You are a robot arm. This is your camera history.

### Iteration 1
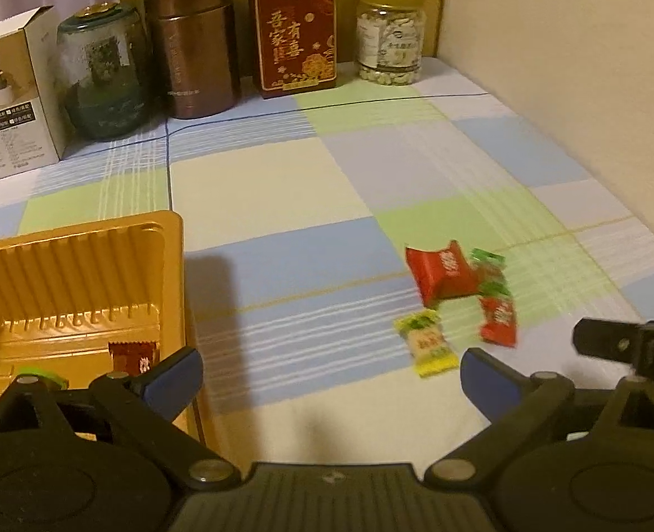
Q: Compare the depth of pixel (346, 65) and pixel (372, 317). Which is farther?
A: Pixel (346, 65).

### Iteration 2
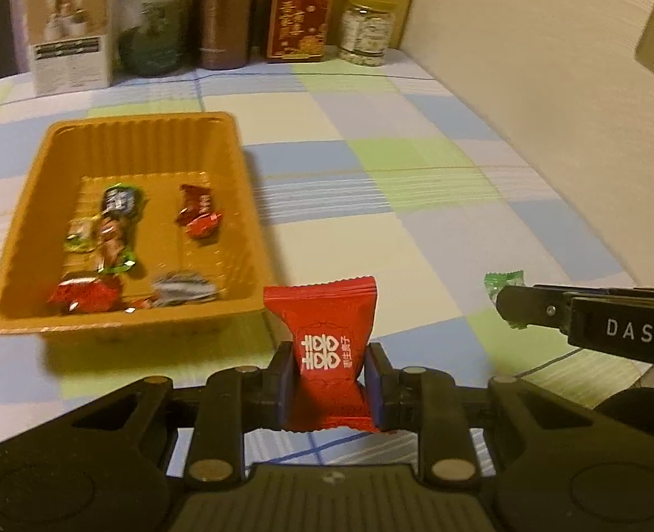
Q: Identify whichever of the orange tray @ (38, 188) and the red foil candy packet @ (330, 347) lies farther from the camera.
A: The orange tray.

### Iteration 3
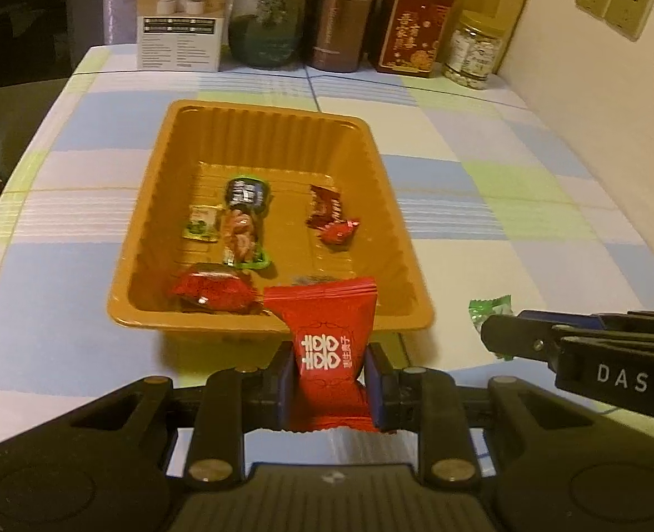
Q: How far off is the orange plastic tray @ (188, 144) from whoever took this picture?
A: 39.9 cm.

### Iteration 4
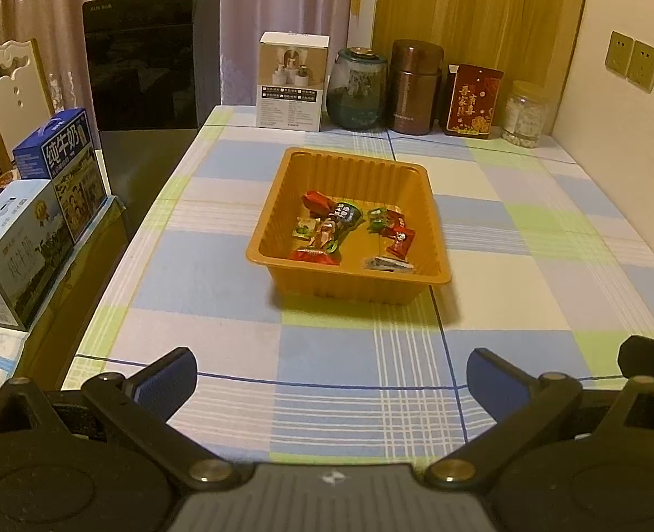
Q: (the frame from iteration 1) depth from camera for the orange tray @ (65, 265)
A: 25.9 cm.
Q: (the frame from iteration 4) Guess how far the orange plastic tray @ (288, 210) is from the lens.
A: 54.0 cm.
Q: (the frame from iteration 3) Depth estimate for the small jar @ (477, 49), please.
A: 66.1 cm.
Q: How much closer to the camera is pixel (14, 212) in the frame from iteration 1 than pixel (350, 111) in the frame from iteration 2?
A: 23.7 cm.
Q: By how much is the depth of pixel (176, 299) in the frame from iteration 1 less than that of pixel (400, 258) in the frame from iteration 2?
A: 18.7 cm.
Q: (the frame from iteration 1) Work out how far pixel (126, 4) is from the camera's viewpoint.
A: 38.6 cm.
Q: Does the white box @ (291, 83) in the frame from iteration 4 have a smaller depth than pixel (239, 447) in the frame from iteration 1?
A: No.
